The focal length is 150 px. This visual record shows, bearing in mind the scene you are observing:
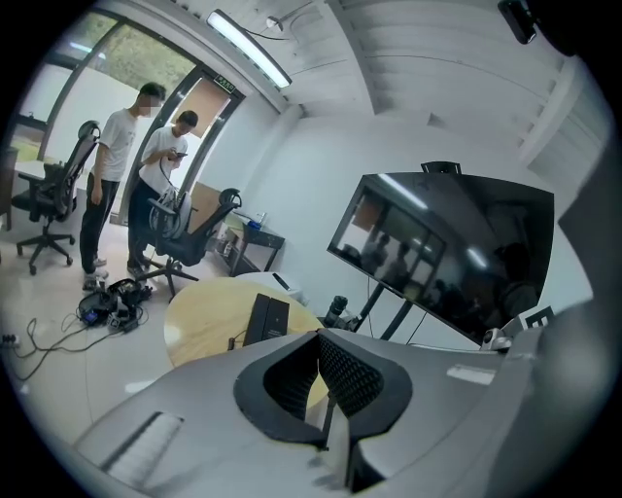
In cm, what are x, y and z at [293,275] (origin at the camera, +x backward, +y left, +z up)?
(-144.4, 19.6, -27.2)

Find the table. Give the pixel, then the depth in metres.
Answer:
(199, 322), 0.307 metres

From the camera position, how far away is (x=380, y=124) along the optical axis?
3.969 ft

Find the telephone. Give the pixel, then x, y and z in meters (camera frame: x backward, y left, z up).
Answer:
(264, 320), at (-0.382, 0.136, -0.205)

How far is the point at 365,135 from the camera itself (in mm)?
1273

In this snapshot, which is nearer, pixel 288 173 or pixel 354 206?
pixel 354 206

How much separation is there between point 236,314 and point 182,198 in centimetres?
116.4

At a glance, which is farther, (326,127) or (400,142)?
(326,127)

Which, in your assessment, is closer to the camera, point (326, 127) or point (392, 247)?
point (392, 247)

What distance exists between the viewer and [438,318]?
45.4cm

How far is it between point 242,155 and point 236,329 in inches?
92.16

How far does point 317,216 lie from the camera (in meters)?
1.408

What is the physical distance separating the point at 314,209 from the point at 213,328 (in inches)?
51.25

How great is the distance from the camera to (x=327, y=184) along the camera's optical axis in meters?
1.410

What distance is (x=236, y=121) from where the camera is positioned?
1.569 metres

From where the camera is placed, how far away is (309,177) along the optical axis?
60.52 inches

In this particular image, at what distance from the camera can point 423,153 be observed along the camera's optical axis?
3.188 ft

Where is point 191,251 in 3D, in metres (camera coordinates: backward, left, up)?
(-0.951, 0.939, -0.021)

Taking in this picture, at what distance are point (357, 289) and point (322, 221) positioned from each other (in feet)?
2.272
